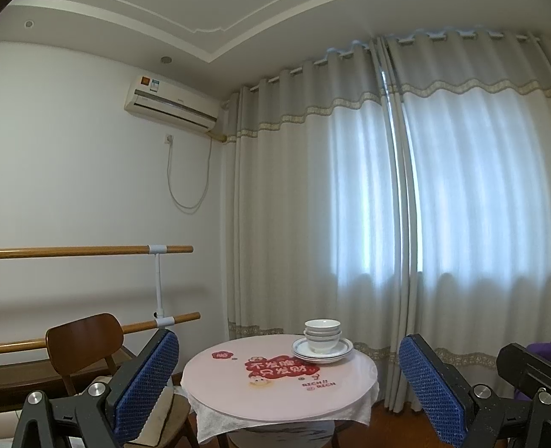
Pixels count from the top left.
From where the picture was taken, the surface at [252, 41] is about 1794 mm away.
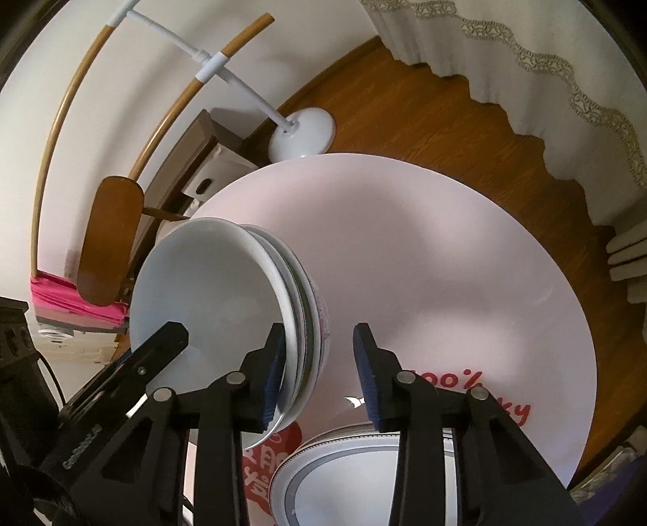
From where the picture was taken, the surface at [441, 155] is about 780 mm away.
